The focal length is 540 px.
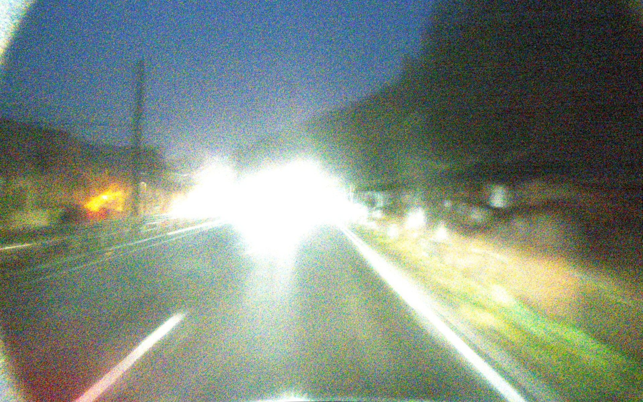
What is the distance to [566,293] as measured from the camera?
604 centimetres

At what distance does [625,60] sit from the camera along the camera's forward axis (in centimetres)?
1400

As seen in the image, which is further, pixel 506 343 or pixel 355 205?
pixel 355 205

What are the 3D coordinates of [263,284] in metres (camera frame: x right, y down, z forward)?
(-1.14, 1.49, 9.71)

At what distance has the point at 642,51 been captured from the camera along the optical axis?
43.5ft

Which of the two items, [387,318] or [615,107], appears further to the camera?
[615,107]

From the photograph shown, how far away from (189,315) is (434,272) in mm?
5230

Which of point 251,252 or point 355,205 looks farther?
point 355,205

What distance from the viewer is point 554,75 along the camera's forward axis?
17.4 metres

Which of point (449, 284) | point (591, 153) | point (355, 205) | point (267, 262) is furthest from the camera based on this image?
point (355, 205)

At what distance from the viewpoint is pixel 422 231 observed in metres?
14.5

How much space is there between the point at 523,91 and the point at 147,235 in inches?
598

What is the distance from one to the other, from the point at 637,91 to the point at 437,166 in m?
16.8

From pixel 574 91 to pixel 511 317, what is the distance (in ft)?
37.3

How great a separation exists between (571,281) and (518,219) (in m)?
1.97

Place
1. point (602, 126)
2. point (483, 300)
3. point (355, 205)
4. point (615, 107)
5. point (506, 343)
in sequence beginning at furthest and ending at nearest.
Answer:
point (355, 205) → point (615, 107) → point (602, 126) → point (483, 300) → point (506, 343)

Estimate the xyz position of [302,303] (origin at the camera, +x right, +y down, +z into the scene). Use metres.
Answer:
(-0.37, 1.52, 8.22)

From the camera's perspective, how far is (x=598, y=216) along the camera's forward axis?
18.4ft

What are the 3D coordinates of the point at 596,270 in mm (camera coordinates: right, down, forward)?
(2730, 699, 5469)

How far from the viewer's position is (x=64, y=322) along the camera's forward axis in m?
6.04

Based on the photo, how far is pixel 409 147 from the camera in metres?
43.2

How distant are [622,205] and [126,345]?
204 inches

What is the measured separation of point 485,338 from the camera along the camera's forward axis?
5.97 m
